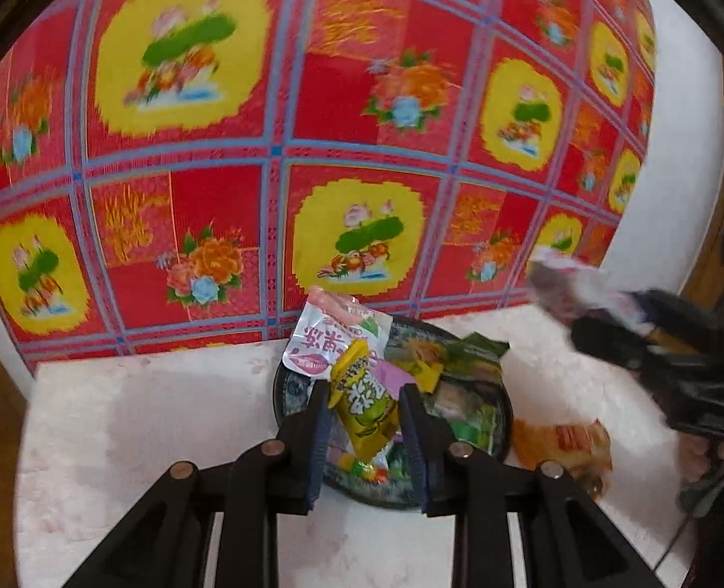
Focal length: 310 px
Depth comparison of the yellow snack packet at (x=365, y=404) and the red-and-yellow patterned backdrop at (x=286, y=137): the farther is the red-and-yellow patterned backdrop.
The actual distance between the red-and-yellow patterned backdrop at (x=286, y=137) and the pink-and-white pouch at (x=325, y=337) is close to 13.9 cm.
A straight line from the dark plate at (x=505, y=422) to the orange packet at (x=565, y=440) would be 5.4 cm long.
